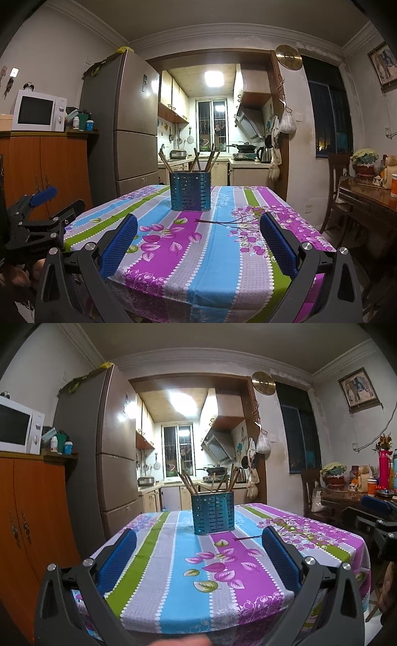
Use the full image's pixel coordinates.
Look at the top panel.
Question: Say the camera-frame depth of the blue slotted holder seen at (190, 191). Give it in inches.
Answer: About 20.6 inches.

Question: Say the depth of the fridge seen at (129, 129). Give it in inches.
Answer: About 40.5 inches.

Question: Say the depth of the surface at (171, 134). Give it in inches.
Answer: About 137.8 inches.

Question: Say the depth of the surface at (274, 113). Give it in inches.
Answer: About 59.6 inches.

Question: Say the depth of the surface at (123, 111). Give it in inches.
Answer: About 37.4 inches.

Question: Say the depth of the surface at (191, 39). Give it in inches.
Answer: About 53.7 inches.

